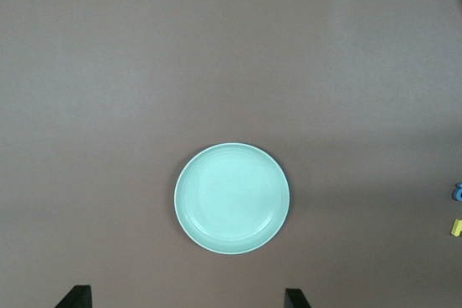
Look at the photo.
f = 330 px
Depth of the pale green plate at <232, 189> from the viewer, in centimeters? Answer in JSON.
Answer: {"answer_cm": 58.3}
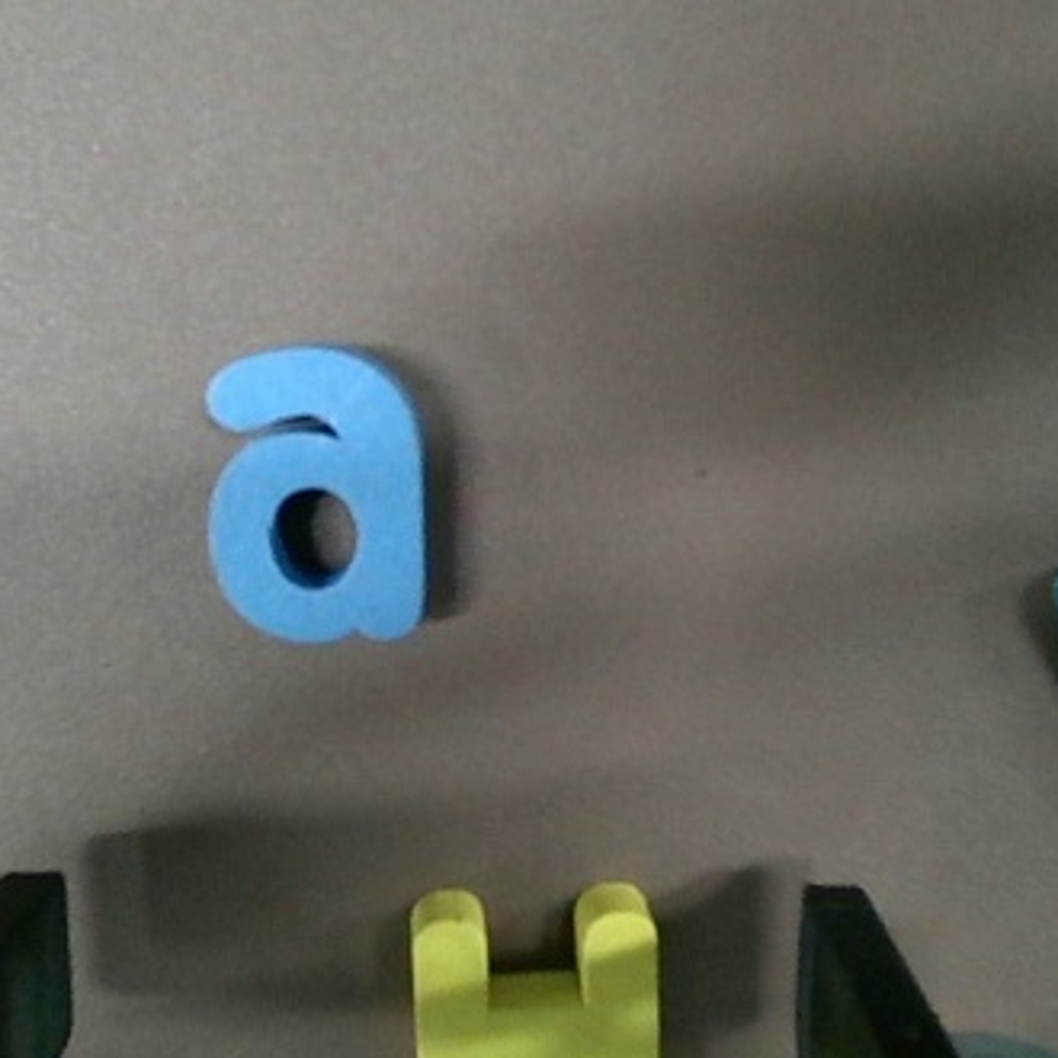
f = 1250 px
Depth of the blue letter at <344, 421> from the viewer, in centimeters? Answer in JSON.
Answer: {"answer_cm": 13.6}
